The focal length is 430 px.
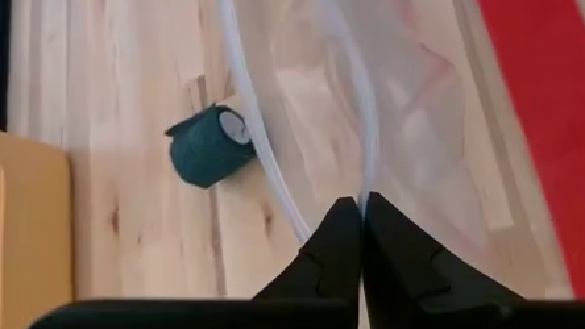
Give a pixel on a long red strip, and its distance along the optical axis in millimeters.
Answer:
(577, 103), 229 millimeters

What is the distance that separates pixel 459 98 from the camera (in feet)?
0.87

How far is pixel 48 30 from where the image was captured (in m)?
0.57

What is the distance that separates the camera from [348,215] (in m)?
0.09

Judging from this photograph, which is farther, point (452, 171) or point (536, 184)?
point (452, 171)

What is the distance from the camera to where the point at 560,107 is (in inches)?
9.17

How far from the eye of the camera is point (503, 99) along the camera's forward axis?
0.25 metres

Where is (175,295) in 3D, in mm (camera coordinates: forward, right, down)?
(381, -101, 114)

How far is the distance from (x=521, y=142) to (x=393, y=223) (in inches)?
7.71

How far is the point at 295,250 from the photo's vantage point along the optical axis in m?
0.32

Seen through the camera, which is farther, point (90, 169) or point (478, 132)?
point (90, 169)

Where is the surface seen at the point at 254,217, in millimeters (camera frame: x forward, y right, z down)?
(345, -29, 42)

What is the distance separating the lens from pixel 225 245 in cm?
35.7

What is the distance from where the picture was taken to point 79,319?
0.04 meters

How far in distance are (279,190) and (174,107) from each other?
0.503ft

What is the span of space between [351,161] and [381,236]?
0.721ft

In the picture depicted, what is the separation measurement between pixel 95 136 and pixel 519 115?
420 mm

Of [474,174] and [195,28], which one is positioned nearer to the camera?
[474,174]
